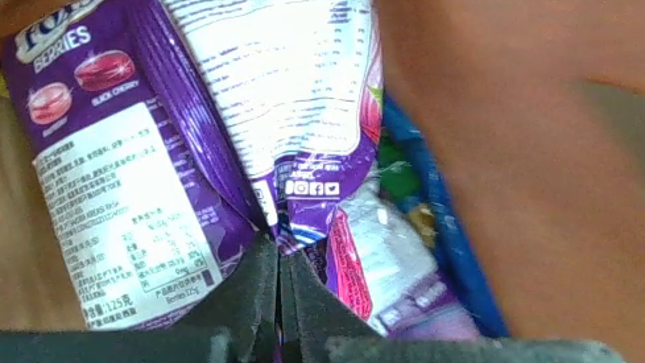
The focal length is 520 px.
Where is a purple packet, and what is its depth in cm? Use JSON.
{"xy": [261, 3], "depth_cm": 13.4}
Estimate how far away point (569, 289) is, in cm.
19.9
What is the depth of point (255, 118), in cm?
13.0
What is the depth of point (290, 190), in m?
0.130
